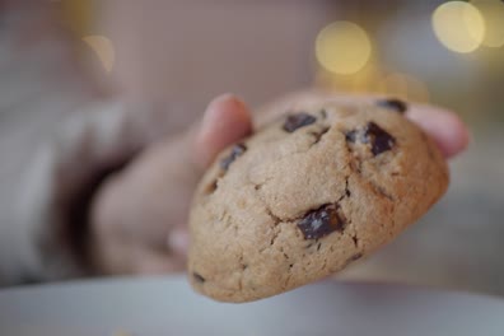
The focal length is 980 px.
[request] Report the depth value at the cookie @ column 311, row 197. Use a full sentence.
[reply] In this image, the depth of the cookie @ column 311, row 197 is roughly 28.4 cm.
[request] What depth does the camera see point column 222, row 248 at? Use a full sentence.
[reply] The camera is separated from point column 222, row 248 by 29.6 cm.
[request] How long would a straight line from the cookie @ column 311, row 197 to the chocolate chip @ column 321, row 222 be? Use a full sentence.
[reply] The distance from the cookie @ column 311, row 197 to the chocolate chip @ column 321, row 222 is 0.8 cm.
